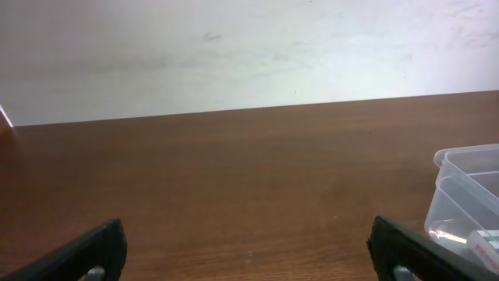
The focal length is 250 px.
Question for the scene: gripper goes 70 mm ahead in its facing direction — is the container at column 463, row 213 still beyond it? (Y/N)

Y

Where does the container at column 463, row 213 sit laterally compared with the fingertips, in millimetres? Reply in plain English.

Measured sideways from the fingers, the position of the container at column 463, row 213 is 210 mm to the right.

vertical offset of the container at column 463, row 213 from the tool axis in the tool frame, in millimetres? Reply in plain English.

In the gripper's own frame, the vertical correction needed to align with the container at column 463, row 213 is 100 mm down.

